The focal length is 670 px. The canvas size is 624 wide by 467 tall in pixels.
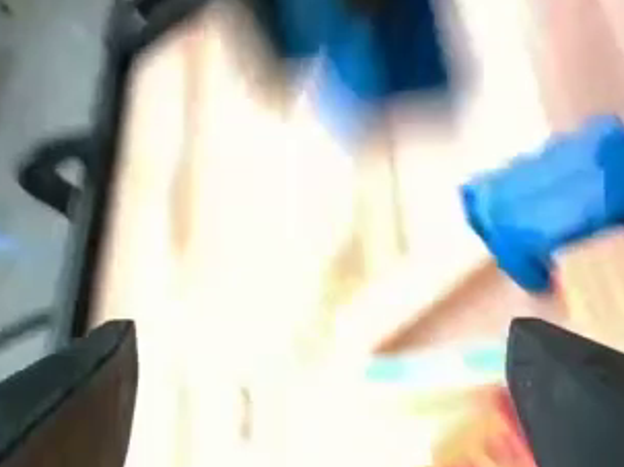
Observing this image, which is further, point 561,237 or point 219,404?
point 219,404

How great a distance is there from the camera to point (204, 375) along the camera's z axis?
367mm

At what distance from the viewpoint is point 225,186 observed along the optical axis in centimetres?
43.4

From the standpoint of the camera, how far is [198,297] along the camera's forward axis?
40.1 centimetres

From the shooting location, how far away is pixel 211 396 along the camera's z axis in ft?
1.175

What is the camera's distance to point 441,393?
26.2cm

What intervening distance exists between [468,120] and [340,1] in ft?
0.662

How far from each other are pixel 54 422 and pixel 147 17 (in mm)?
575

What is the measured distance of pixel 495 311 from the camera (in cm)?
28.0

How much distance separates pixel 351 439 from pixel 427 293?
0.073 m

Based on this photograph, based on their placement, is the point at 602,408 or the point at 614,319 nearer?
the point at 602,408

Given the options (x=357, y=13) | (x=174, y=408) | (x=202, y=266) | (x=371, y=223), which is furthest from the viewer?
(x=202, y=266)

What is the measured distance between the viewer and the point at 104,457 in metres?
0.087

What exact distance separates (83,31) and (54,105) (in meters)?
0.433

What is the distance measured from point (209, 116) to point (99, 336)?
402 millimetres

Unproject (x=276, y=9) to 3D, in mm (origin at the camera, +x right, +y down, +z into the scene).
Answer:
(-9, -54, 160)

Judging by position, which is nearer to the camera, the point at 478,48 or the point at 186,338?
the point at 478,48

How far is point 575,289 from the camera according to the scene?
22.5cm

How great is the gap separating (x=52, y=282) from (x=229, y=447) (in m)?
2.134

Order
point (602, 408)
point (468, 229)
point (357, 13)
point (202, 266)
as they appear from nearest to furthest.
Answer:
point (602, 408), point (357, 13), point (468, 229), point (202, 266)

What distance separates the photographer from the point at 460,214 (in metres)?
0.313

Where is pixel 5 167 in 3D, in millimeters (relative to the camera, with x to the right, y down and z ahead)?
(-1457, -312, 3048)

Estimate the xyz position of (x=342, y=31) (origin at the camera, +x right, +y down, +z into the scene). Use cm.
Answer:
(0.6, -4.5, 15.0)
